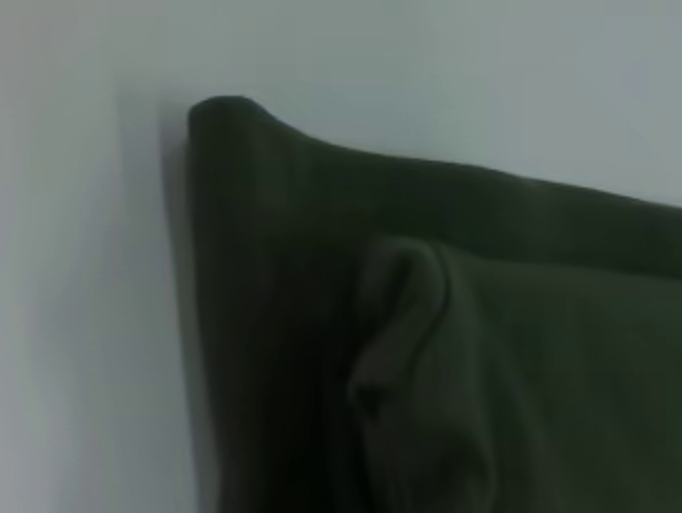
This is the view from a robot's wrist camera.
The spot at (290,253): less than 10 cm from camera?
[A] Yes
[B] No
[B] No
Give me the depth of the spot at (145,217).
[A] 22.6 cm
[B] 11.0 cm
[A] 22.6 cm
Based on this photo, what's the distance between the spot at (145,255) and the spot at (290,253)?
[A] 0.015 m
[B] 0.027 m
[B] 0.027 m
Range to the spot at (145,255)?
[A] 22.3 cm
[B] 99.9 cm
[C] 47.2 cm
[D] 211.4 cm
[A] 22.3 cm
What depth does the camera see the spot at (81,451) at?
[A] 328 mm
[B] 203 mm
[B] 203 mm
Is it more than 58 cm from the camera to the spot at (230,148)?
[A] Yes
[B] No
[B] No
